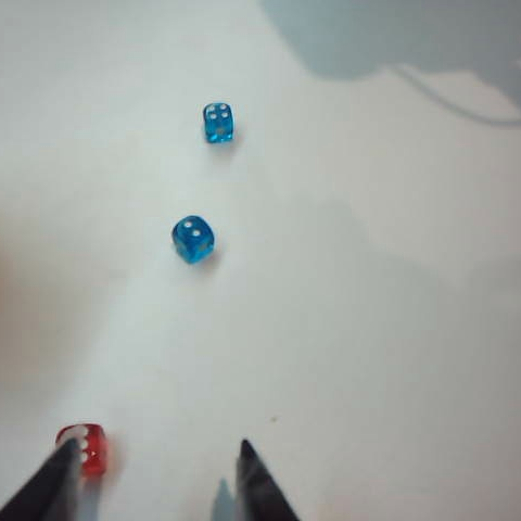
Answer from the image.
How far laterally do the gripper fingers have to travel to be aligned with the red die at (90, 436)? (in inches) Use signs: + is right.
-0.9
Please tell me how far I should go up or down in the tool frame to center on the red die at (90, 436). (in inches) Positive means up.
-1.1
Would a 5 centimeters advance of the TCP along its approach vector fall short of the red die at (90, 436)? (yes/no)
no
